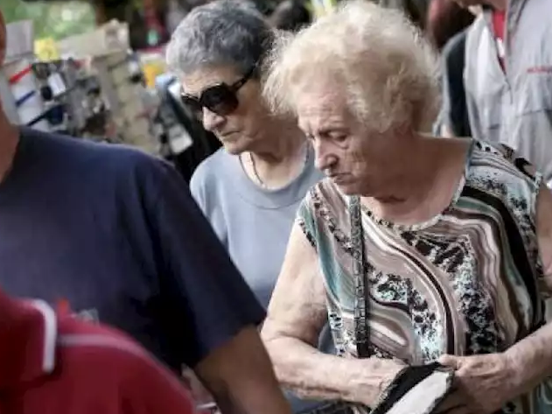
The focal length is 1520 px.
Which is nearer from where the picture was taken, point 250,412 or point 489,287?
point 250,412

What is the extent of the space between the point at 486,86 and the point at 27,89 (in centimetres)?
229

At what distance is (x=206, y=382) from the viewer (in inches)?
98.9

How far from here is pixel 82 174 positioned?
2418 mm

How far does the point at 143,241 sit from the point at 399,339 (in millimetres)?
1032

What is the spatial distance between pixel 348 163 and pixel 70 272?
1050 mm

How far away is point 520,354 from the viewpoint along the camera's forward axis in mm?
3197

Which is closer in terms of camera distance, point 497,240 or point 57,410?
point 57,410

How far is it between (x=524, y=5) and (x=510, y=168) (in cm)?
200

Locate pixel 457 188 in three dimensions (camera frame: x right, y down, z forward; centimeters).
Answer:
(39, -4, 329)

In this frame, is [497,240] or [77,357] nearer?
[77,357]

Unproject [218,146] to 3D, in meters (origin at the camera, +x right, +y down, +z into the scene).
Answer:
(-0.29, -0.31, 7.72)

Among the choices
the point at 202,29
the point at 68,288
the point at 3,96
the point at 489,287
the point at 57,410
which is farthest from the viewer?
the point at 3,96

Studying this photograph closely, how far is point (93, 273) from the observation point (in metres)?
2.40

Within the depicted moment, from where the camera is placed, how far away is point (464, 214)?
327cm

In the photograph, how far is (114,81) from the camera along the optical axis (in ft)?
25.0

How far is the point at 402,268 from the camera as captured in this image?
10.8ft

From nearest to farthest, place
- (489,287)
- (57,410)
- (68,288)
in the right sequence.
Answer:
(57,410), (68,288), (489,287)

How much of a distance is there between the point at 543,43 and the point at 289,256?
1.94m

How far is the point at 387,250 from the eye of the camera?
329 cm

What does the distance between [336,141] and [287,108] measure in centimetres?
28

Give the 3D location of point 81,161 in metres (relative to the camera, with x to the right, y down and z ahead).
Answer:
(-0.31, -0.07, 2.43)

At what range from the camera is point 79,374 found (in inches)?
69.8
